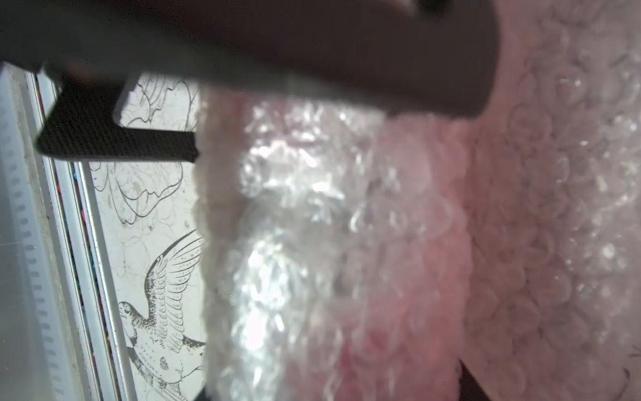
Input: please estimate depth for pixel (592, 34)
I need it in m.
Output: ~0.075 meters
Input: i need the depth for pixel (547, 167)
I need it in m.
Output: ~0.085 meters
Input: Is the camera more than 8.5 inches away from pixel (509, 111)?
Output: Nope
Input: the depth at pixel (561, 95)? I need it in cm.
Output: ~8.0 centimeters
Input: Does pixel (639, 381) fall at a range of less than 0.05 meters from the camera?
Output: Nope
